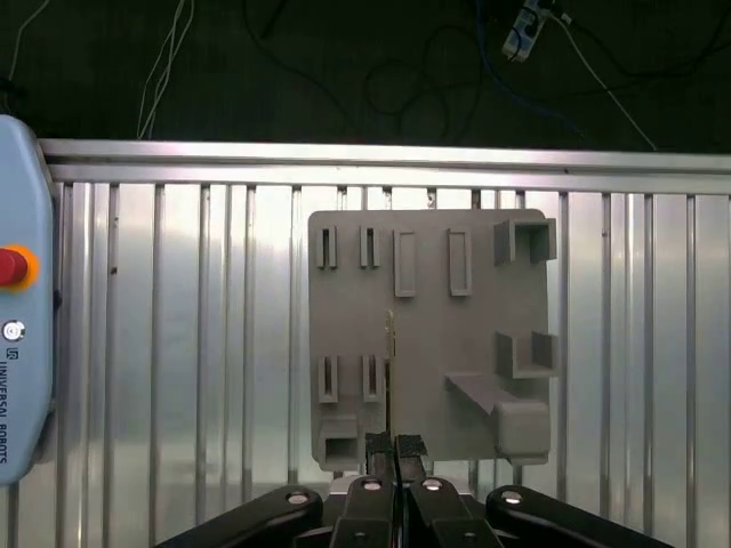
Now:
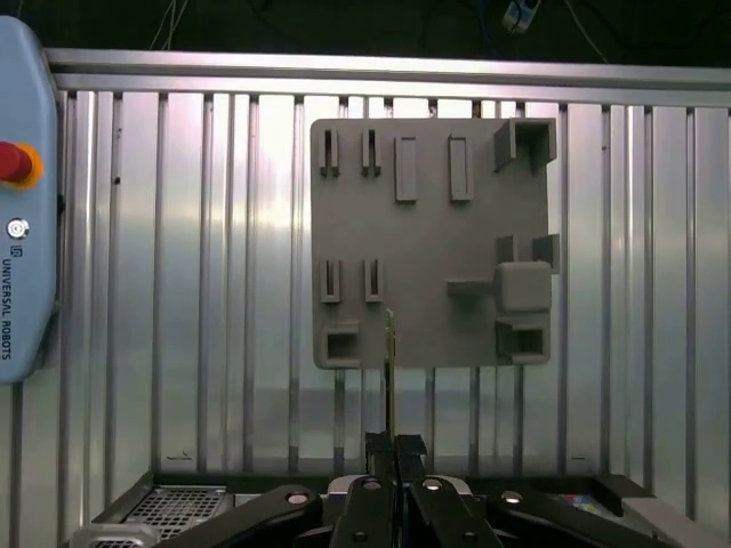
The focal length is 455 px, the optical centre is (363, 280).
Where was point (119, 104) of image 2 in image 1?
[115, 192]
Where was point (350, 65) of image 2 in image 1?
[348, 154]
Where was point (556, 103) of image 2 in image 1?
[556, 191]
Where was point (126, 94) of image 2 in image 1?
[122, 184]
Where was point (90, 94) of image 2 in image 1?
[87, 184]
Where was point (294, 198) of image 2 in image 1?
[292, 287]
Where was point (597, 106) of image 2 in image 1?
[598, 194]
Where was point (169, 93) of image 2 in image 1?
[166, 183]
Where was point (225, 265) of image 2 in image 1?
[223, 357]
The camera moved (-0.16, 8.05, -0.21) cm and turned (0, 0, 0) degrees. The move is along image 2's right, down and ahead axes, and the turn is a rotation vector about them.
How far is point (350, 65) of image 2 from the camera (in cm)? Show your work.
Same point in image 1: (348, 154)
Lens distortion: small
Corrected for the turn = (348, 154) rotated by (0, 0, 0) degrees = (348, 154)
Disparity in y = 154 - 65 = 89 px
Pixels from centre = 154 - 280 = -126 px
Depth = (focal length * move down - pixels from centre * move ahead) / disparity = (455 * 8.05 - (-126) * (-0.21)) / 89 = (3662.75 - 26.46) / 89 = 3636.29 / 89 = 40.9 cm
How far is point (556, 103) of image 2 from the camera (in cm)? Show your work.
Same point in image 1: (556, 191)
Lens distortion: small
Corrected for the turn = (556, 191) rotated by (0, 0, 0) degrees = (556, 191)
Disparity in y = 191 - 103 = 88 px
Pixels from centre = 191 - 280 = -89 px
Depth = (focal length * move down - pixels from centre * move ahead) / disparity = (455 * 8.05 - (-89) * (-0.21)) / 88 = (3662.75 - 18.69) / 88 = 3644.06 / 88 = 41.4 cm
